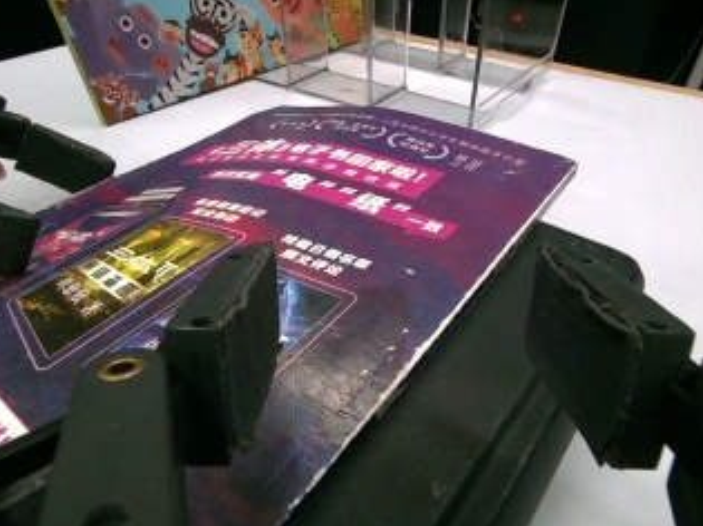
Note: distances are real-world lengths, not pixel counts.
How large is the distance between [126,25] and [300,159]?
21.1 cm

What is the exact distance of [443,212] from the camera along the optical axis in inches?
6.90

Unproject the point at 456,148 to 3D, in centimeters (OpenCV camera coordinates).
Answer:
(4.6, -5.1, 21.2)

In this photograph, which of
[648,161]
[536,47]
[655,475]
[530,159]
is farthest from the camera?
[536,47]

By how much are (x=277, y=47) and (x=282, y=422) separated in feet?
1.25

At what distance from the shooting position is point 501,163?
0.20 metres

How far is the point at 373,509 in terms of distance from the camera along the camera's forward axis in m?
0.10

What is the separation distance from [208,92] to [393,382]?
1.120 feet

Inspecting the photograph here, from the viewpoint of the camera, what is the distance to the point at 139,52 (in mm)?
342

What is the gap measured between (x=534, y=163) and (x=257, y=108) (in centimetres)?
23.3

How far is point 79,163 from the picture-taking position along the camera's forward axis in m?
0.23

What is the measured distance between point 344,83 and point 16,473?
37.2 centimetres

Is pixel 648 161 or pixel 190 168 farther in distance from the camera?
pixel 648 161

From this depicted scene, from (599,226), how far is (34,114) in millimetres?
394

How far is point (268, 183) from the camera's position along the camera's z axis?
0.20 m

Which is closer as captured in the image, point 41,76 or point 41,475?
point 41,475

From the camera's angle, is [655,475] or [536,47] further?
[536,47]

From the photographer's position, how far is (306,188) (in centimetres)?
19.2

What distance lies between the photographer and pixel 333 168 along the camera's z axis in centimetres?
20.3

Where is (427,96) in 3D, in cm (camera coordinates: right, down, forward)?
(5.8, -12.7, 36.7)

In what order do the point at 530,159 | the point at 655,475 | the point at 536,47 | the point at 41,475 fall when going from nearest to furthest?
the point at 41,475, the point at 655,475, the point at 530,159, the point at 536,47

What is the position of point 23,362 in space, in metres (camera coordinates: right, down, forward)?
(-0.079, 0.024, 0.119)

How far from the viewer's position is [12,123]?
0.715 ft
